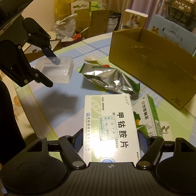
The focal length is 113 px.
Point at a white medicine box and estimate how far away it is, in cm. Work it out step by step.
Pixel: (111, 120)
Endpoints: (83, 130), (136, 129)
Span in pixels = √((136 − 83)² + (130 − 129)²) = 53 px
Actual span ≈ 6.2 cm
Distance from the camera = focal length × actual span / span in pixels = 113 × 6.2 / 53 = 13.2 cm
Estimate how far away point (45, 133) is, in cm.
22.8
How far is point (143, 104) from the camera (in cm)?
26.3
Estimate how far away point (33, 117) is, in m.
0.24
